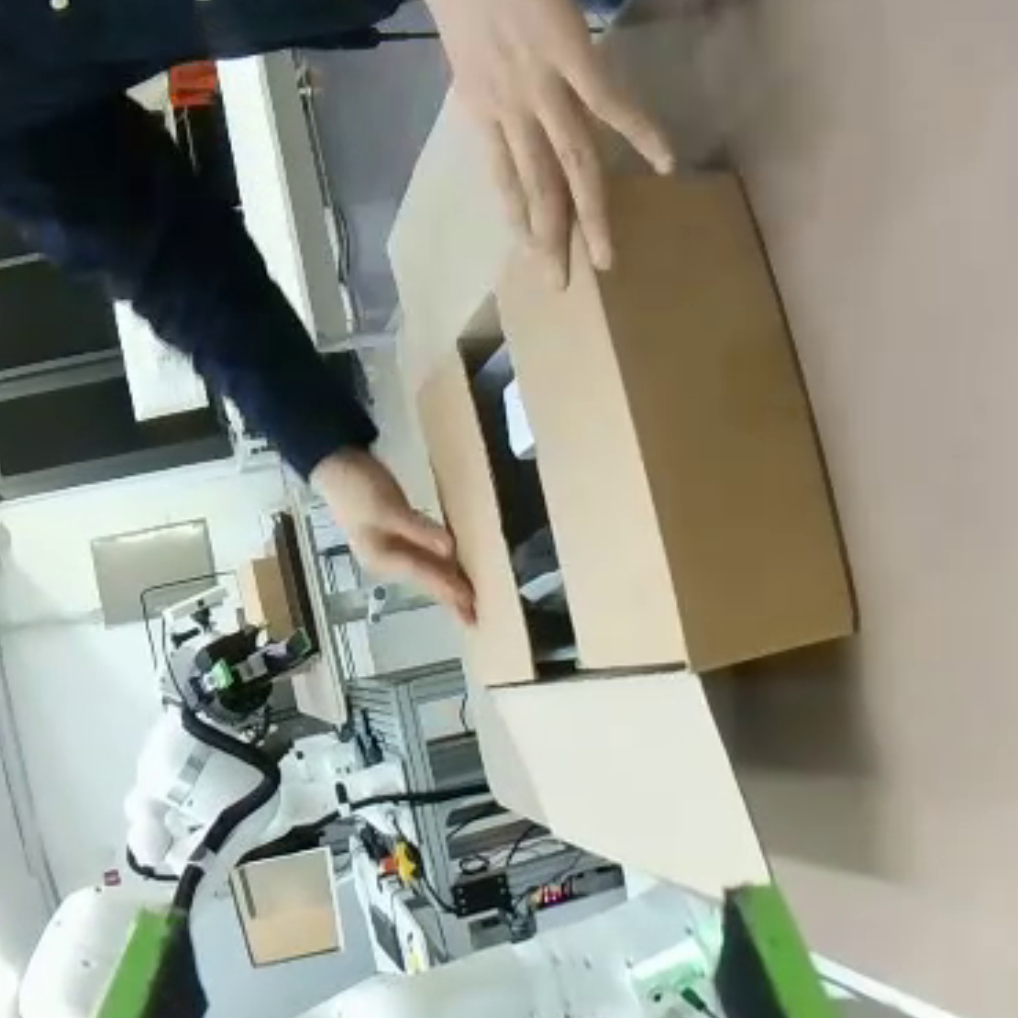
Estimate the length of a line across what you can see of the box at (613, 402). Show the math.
True size: about 20.5 cm
Edge pixels: (580, 242), (668, 668)
Size in the image = sqrt((668 - 580)^2 + (668 - 242)^2) = 435 px
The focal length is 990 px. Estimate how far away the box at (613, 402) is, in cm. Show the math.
Distance = focal length * true size / size in the image = 990 * 20.5 / 435 = 46.7 cm
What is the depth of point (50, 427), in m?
5.190
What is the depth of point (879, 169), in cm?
36.7
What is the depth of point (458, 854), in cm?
249.8
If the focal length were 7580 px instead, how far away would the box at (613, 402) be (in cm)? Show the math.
Distance = focal length * true size / size in the image = 7580 * 20.5 / 435 = 357.2 cm
